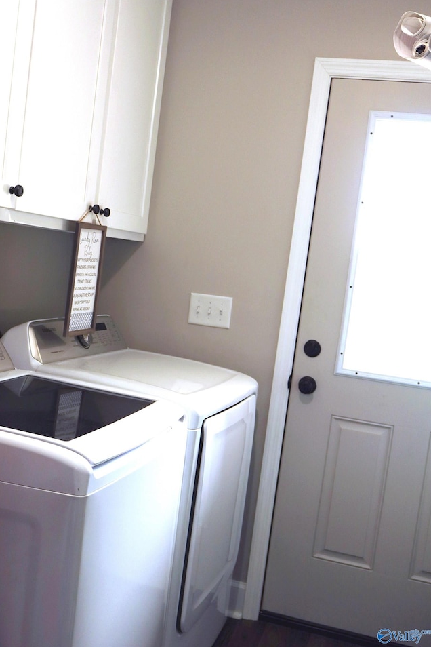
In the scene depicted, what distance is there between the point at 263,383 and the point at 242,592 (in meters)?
0.81

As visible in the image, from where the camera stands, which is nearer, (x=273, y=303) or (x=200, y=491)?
(x=200, y=491)

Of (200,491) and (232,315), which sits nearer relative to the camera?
(200,491)

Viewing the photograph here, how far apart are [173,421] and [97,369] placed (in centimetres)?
43

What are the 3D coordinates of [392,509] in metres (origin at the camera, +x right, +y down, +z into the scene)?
(0.65, 0.68, 2.16)

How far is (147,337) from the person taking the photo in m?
2.36

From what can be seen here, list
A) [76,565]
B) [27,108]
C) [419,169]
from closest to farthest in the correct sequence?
[76,565] < [27,108] < [419,169]

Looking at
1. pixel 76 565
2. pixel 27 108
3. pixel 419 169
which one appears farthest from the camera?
pixel 419 169

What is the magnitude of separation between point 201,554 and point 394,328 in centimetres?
104

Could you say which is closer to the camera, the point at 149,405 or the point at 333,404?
the point at 149,405

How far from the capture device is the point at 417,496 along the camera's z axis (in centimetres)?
213

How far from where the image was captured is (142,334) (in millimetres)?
2369

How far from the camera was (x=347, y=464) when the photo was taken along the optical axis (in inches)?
86.3

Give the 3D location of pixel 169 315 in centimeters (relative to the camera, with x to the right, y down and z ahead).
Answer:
(-18, -3, 234)

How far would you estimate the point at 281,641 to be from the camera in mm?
2154

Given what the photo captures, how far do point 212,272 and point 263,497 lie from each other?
0.88 metres

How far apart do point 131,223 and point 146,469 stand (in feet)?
3.63

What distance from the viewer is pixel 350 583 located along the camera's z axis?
2.21 meters

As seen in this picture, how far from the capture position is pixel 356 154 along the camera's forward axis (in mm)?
2122

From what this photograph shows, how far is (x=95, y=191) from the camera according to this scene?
73.6 inches

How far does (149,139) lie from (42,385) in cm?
106

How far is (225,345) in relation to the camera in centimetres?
229

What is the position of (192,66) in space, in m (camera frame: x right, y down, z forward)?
(-0.09, -0.98, 2.25)
